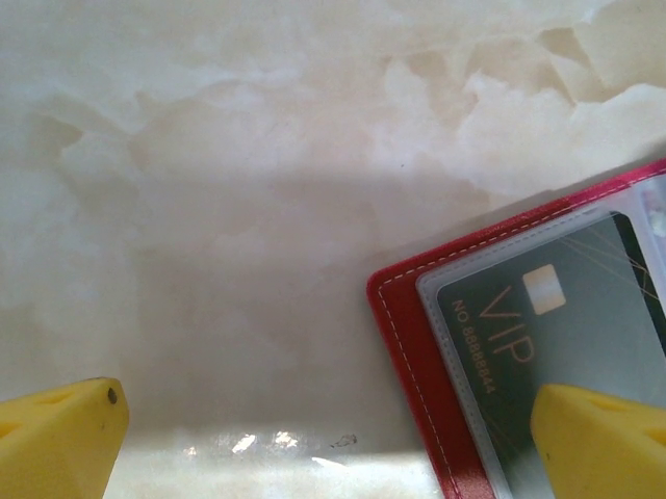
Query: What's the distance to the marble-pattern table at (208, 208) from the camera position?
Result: ~10.5 cm
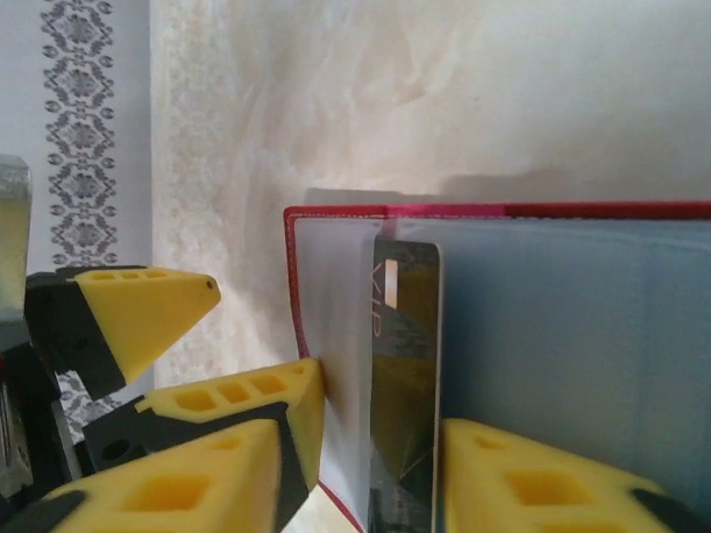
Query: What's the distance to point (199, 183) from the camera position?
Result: ~33.1 cm
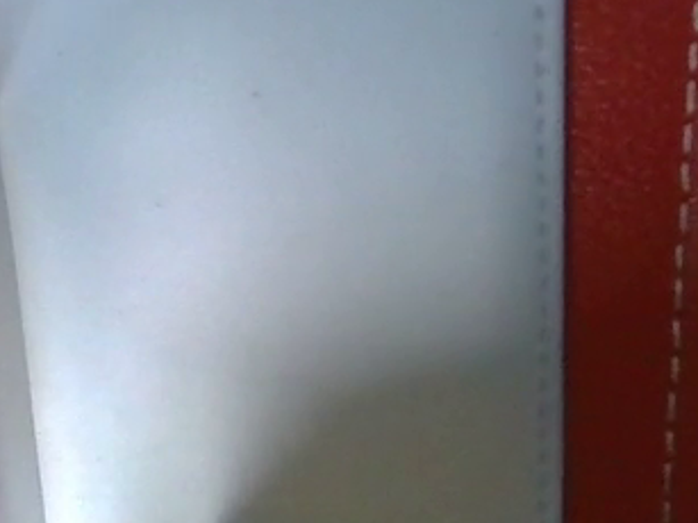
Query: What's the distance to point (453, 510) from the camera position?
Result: ~8.4 cm
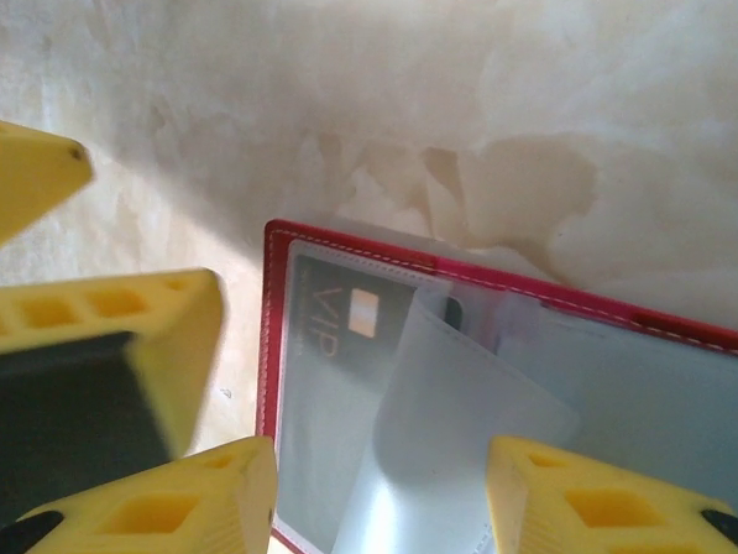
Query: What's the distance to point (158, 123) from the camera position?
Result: ~19.1 cm
